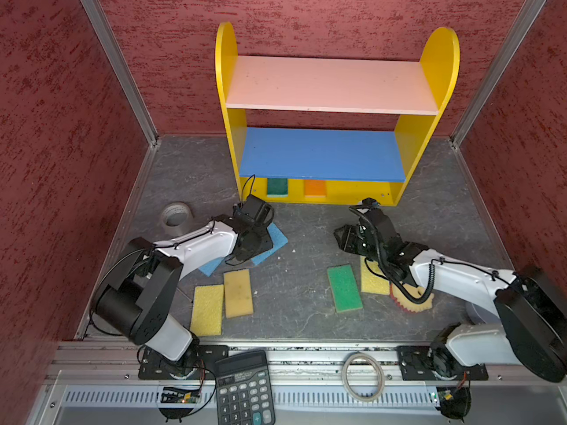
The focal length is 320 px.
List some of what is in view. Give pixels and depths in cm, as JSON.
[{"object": "tan yellow sponge", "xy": [237, 284], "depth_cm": 85.8}, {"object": "yellow sponge", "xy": [207, 320], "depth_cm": 80.3}, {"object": "dark green scouring sponge", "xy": [277, 188], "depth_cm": 105.6}, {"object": "black desk calculator", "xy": [243, 380], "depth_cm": 70.6}, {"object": "clear tape ring front", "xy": [353, 394], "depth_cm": 69.9}, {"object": "clear tape roll", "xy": [174, 214], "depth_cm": 101.1}]
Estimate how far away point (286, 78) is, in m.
0.801
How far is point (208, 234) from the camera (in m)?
0.590
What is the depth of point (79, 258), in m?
0.852
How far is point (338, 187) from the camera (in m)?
1.077
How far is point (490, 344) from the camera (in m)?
0.546
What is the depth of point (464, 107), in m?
1.177
